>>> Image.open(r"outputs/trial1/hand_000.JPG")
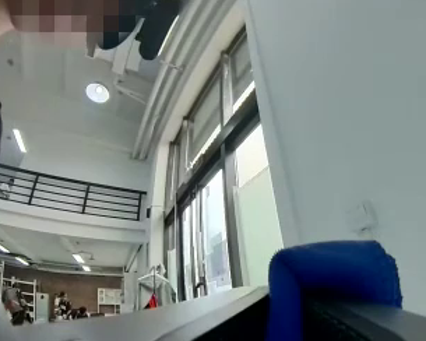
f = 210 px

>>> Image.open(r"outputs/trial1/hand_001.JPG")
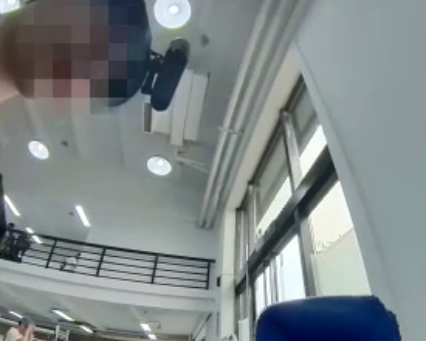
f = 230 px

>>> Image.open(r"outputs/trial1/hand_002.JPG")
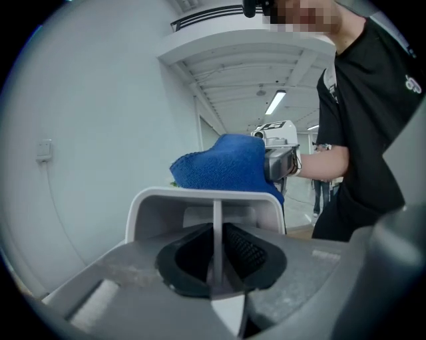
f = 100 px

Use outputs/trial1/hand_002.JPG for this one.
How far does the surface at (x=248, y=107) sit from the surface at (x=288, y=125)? 3.06 meters
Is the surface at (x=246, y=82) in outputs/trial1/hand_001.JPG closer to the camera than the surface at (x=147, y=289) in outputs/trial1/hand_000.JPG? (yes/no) no
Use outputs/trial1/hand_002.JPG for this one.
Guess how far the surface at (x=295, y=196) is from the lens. 2.21 meters
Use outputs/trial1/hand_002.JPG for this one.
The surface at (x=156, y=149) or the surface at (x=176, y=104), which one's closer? the surface at (x=156, y=149)
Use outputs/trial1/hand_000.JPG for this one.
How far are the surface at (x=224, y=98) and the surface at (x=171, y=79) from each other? 1.86 meters
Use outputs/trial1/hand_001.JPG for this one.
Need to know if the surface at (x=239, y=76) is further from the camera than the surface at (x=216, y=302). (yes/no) no
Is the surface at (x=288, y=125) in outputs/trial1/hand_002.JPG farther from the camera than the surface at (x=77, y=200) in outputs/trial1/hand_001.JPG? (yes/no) no
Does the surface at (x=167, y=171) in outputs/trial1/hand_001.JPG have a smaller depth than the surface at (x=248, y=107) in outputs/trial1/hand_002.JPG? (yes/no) no
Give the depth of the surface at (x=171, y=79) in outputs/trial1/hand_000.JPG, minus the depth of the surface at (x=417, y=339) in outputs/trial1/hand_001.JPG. 3.54 meters
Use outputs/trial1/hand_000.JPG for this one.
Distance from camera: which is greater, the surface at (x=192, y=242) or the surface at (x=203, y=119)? the surface at (x=203, y=119)
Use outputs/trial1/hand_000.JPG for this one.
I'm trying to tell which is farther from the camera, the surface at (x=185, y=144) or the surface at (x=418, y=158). the surface at (x=185, y=144)
